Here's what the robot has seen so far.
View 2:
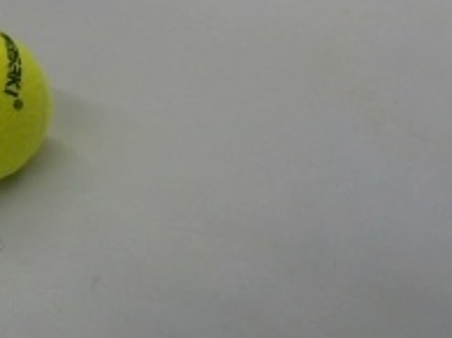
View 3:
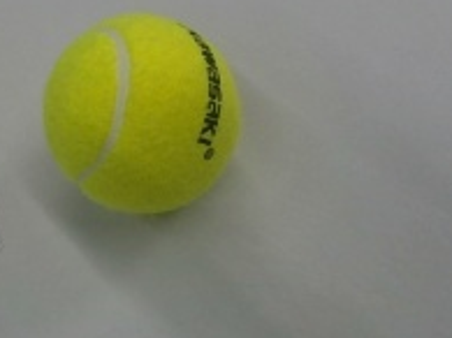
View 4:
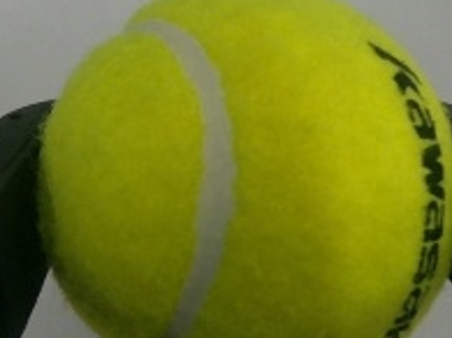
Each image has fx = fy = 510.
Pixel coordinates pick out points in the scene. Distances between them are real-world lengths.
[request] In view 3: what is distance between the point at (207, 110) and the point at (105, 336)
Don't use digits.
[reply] eight centimetres
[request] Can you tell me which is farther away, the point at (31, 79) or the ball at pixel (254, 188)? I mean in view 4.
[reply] the point at (31, 79)
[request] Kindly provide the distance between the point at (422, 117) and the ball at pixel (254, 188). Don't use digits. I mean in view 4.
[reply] three centimetres
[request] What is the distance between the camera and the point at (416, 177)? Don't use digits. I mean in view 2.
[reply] twenty-one centimetres
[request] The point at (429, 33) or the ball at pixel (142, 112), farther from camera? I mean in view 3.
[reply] the point at (429, 33)
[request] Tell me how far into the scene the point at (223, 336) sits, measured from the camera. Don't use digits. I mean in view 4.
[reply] seven centimetres
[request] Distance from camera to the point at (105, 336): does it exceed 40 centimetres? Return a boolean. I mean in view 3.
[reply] false
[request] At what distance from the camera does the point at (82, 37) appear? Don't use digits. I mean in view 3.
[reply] sixteen centimetres
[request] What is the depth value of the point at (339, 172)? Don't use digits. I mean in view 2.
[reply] twenty-two centimetres
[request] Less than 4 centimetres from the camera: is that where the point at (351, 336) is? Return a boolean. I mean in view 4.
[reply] false
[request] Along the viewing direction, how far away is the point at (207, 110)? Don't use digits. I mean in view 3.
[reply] fifteen centimetres
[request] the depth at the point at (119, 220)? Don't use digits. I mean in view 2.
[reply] twenty centimetres
